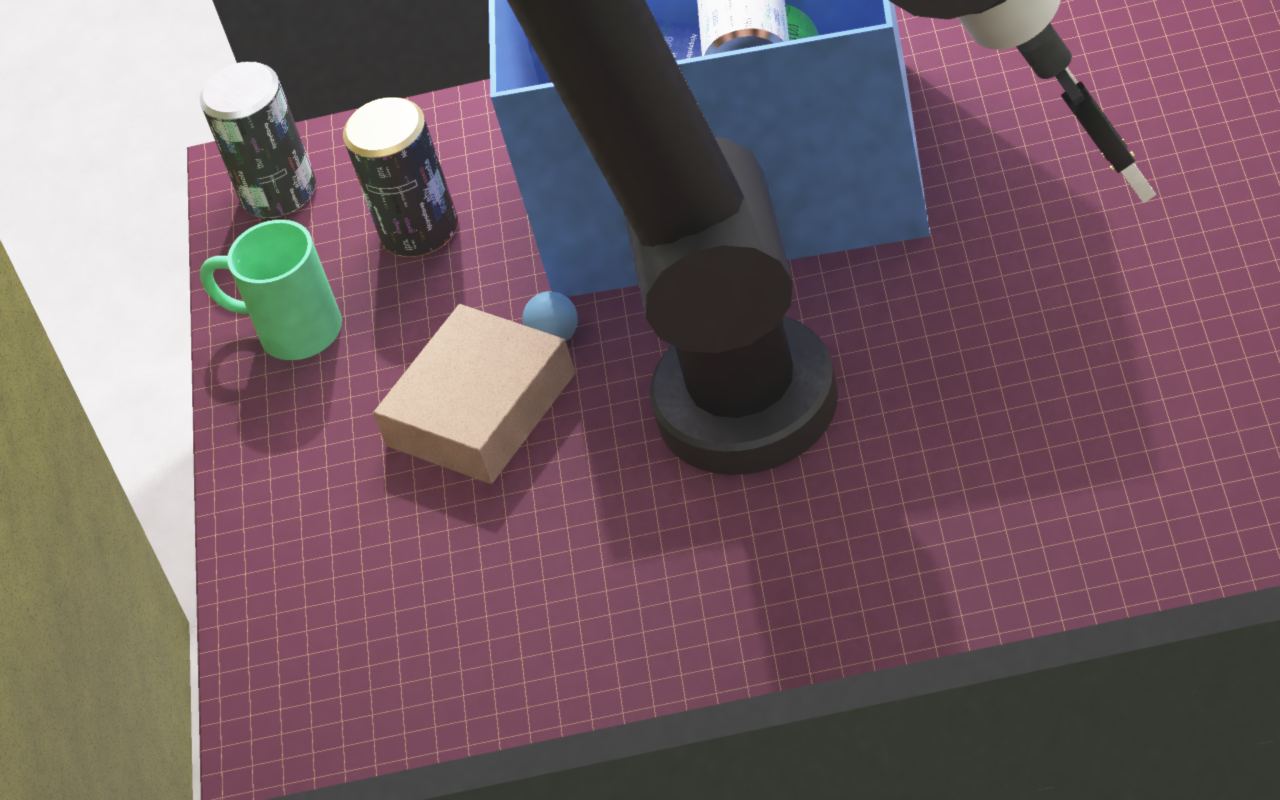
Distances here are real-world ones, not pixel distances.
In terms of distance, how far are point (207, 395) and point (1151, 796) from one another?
108.4 cm

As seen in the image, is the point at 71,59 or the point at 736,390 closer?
the point at 736,390

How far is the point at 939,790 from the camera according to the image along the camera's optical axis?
1584mm

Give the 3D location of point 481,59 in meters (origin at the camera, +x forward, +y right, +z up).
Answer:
(3.120, -0.157, 0.338)

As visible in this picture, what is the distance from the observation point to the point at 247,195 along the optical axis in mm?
2588

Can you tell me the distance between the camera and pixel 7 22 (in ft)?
12.69

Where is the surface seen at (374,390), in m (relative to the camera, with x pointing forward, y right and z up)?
(2.454, -0.207, 0.007)

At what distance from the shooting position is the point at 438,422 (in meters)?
2.36

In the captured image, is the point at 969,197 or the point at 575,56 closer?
the point at 575,56

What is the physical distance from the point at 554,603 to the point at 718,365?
209 mm

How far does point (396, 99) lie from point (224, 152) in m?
0.17

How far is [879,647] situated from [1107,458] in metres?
0.23

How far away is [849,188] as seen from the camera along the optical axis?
2406 mm

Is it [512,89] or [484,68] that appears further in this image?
[484,68]

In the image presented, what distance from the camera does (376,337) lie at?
2492mm

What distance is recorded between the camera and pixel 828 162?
2.38 metres

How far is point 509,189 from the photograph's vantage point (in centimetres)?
257.5
